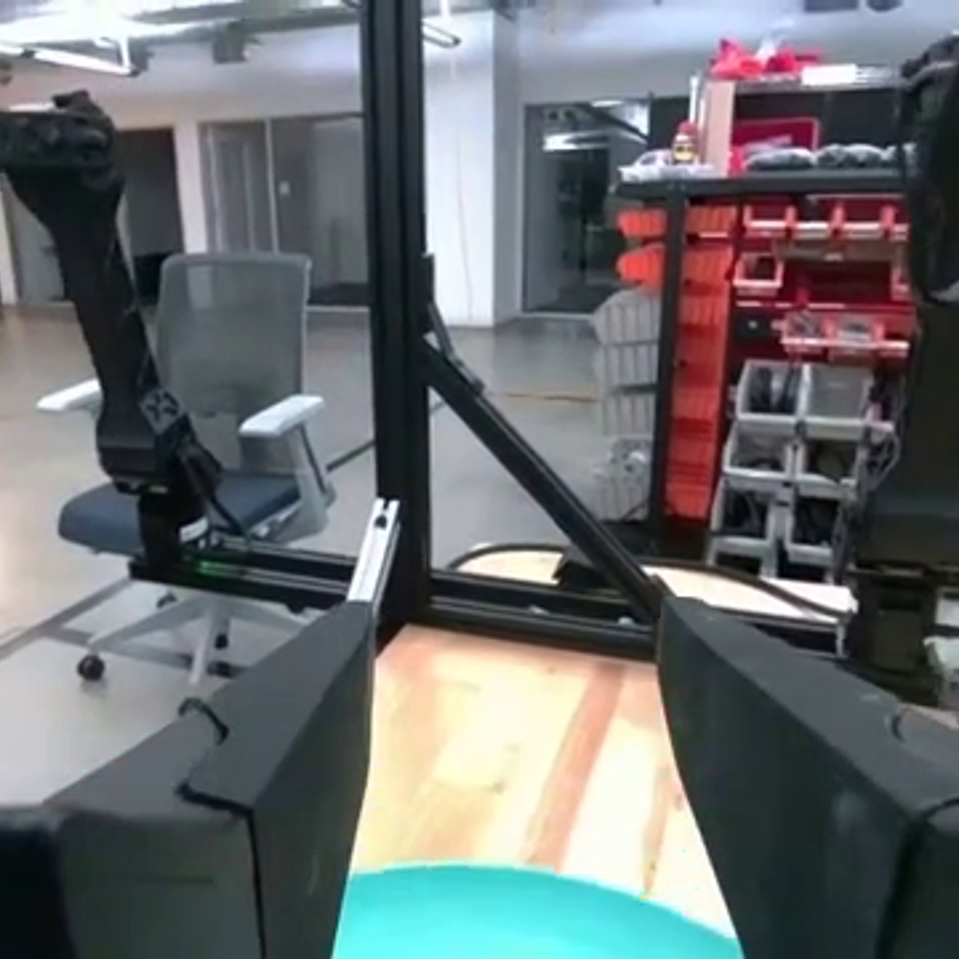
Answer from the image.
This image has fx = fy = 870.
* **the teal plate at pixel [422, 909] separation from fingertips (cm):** 33.7
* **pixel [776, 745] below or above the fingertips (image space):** below
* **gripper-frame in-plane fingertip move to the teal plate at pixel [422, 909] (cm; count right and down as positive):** [-1.4, 26.7]
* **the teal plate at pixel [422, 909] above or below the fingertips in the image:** below
